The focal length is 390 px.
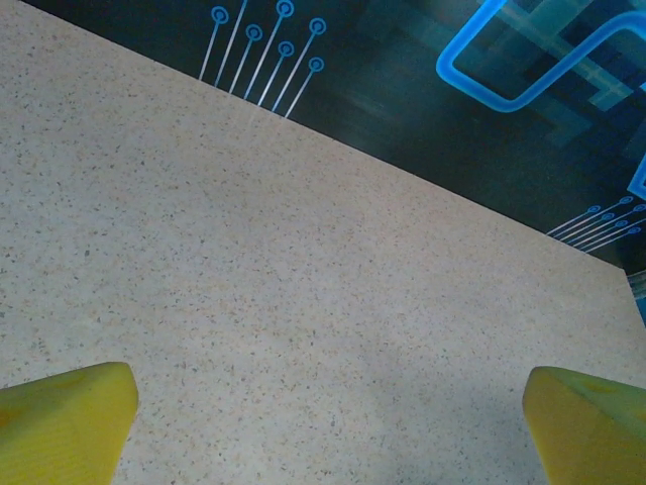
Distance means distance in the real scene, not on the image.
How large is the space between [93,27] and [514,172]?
0.555 m

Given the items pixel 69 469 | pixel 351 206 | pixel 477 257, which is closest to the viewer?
pixel 69 469

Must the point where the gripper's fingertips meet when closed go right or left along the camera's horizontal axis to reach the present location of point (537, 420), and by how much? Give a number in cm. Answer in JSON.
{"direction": "right", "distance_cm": 4.8}

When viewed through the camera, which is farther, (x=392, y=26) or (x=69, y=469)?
(x=392, y=26)

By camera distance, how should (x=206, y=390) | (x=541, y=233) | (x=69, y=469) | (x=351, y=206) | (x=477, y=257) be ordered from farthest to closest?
(x=541, y=233), (x=477, y=257), (x=351, y=206), (x=206, y=390), (x=69, y=469)

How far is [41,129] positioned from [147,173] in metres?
0.093

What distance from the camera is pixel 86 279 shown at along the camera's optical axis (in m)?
0.309

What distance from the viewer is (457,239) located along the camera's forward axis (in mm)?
559

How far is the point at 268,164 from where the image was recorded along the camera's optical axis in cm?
45.3

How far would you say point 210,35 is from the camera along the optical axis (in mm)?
415

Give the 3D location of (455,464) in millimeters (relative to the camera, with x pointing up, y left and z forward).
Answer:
(-226, -135, 396)

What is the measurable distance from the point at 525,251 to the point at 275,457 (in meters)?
0.508

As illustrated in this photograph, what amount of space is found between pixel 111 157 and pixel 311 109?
9.35 inches

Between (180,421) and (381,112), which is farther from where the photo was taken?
(381,112)

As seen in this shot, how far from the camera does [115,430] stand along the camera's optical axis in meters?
0.086

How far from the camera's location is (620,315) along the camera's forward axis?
0.686m

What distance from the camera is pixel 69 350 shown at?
0.284 metres

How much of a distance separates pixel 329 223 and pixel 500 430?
305 mm

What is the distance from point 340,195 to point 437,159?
162 millimetres

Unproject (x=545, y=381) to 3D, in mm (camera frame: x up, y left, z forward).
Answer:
(-31, -49, 86)

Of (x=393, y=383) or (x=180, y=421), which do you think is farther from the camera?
(x=393, y=383)

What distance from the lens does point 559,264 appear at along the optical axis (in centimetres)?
66.4

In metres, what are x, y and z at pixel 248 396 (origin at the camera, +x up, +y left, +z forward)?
(-0.130, 0.062, 0.330)

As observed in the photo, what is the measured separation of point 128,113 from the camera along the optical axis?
394mm

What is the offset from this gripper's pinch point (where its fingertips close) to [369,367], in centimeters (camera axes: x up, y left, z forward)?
(-9.3, -4.6, 30.6)

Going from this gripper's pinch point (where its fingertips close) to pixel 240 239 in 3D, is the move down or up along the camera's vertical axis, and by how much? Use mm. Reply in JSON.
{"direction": "up", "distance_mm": 36}

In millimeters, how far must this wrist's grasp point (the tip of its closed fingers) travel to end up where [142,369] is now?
259
